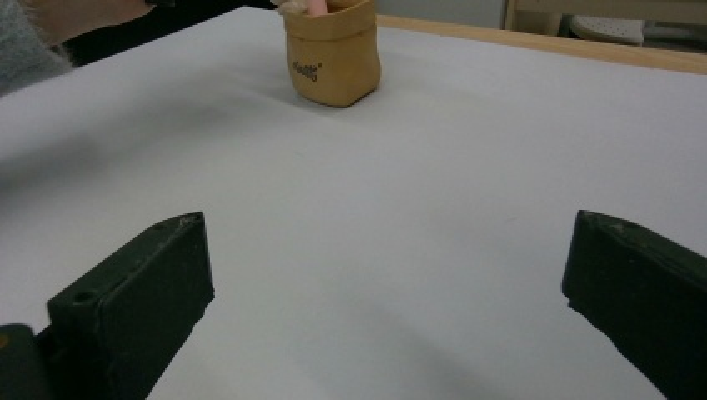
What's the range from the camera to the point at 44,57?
roughly 26.5cm
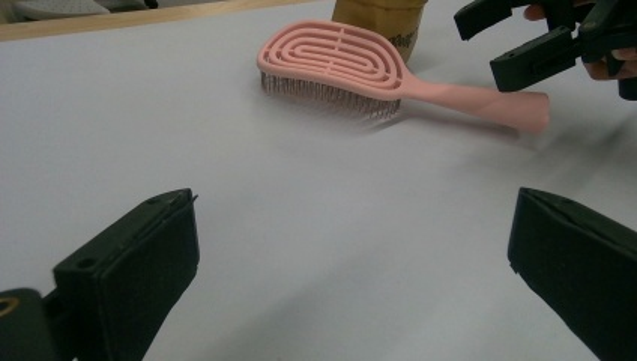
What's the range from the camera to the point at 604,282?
roughly 6.4cm
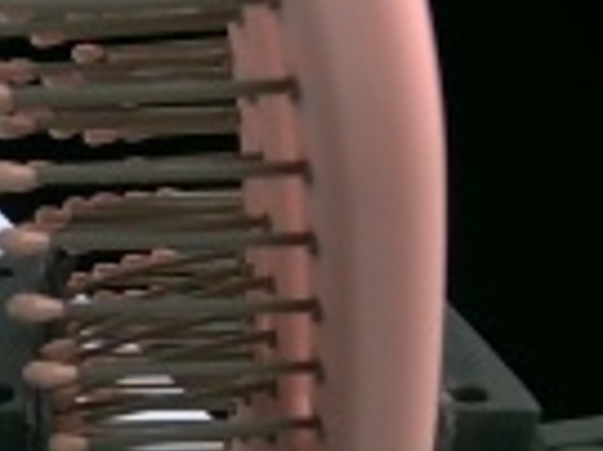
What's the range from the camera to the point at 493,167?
roughly 111.9cm
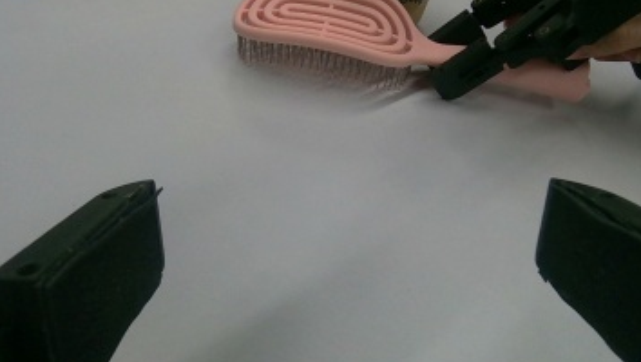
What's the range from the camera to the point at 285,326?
roughly 14.2cm
